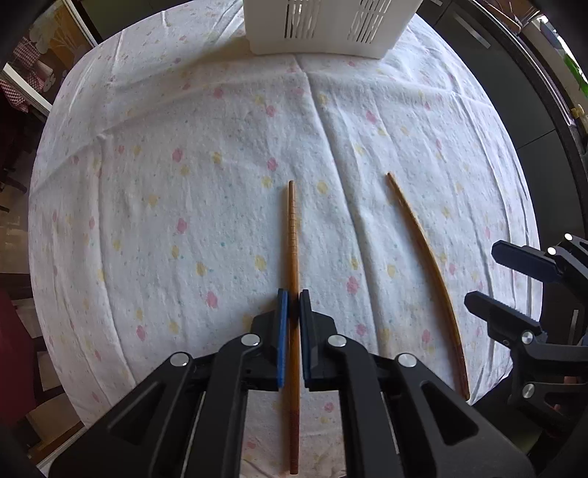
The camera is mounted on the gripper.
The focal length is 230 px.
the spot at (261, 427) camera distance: 12.0 cm
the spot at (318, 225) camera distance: 13.6 cm
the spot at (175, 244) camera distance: 12.8 cm
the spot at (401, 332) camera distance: 13.4 cm
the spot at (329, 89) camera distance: 14.2 cm
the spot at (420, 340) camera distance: 13.5 cm
